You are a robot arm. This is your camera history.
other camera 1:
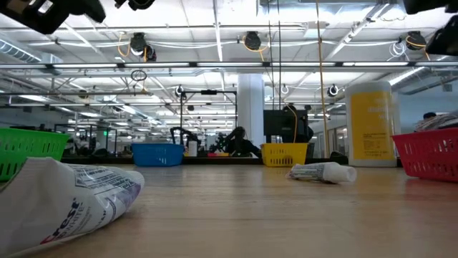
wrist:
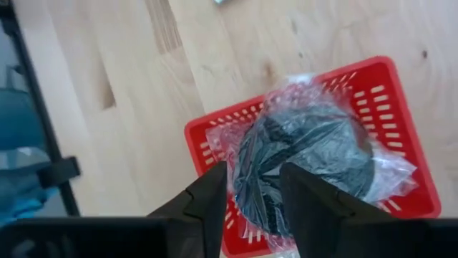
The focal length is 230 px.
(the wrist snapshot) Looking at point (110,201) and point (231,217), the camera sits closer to point (231,217).
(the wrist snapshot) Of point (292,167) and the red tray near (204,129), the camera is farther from the red tray near (204,129).
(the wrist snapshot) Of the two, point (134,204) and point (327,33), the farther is point (134,204).
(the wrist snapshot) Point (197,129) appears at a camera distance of 18.2 centimetres.
